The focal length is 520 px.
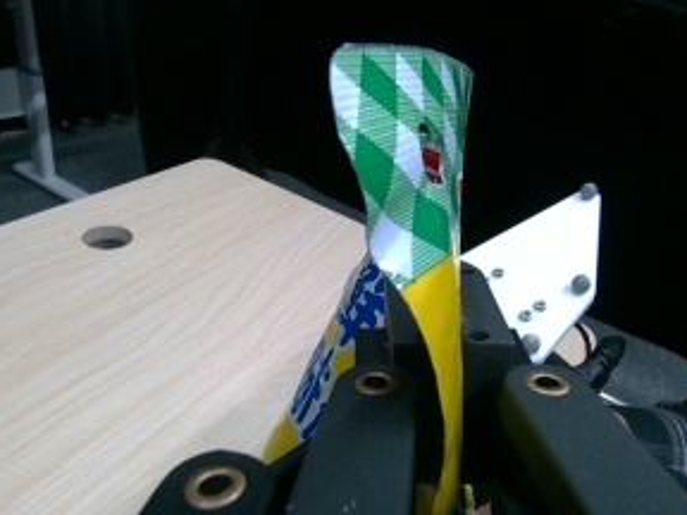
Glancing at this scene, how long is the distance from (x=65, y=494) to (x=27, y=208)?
1.682 meters

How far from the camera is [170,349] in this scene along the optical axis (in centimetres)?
45.8

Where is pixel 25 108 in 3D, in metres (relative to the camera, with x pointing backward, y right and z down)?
(-1.744, -1.015, -0.477)

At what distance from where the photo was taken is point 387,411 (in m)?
0.067

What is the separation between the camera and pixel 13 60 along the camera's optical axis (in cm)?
167.9

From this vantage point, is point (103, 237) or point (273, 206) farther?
point (273, 206)

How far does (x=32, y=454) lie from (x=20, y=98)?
173.2 centimetres

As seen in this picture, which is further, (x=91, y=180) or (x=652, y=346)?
(x=91, y=180)

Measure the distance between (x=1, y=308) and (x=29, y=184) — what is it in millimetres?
1643

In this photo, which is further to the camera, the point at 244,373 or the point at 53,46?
the point at 53,46

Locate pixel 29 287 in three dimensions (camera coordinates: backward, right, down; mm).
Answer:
(-493, -284, 28)

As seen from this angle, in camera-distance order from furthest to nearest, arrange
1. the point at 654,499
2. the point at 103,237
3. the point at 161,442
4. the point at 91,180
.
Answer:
the point at 91,180 > the point at 103,237 > the point at 161,442 > the point at 654,499

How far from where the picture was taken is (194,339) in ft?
1.549

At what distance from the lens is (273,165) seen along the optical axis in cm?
169.0

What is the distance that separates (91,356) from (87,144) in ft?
6.631

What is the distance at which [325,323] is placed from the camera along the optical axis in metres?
0.521

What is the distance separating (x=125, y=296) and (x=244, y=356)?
13.4cm

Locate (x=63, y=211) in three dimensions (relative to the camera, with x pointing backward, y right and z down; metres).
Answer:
(-0.605, -0.312, -0.052)

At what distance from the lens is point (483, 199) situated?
4.081ft

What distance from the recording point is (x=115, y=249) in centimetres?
56.1

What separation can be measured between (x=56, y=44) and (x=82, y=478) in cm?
218.7

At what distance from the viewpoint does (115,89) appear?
7.805 feet

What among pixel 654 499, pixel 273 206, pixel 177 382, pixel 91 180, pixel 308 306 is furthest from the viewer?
pixel 91 180
